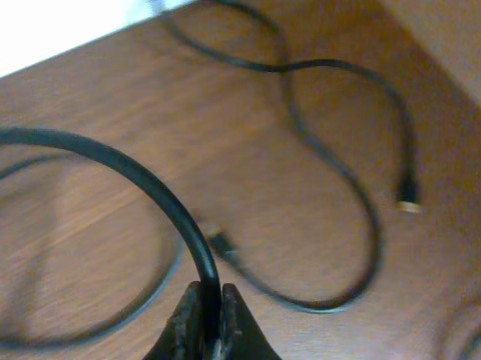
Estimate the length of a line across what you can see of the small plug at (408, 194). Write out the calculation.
True size ≈ 3.4 cm
Endpoints: (407, 173), (410, 212)
Size in the image = sqrt((410 - 407)^2 + (212 - 173)^2) = 39 px
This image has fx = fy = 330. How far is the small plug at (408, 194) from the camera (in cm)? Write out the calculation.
Distance = focal length * true size / size in the image = 330 * 3.4 / 39 = 28.8 cm
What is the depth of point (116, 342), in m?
0.211
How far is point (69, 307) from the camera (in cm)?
21.5
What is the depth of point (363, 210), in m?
0.262
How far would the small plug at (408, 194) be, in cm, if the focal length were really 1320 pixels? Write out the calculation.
Distance = focal length * true size / size in the image = 1320 * 3.4 / 39 = 115.1 cm
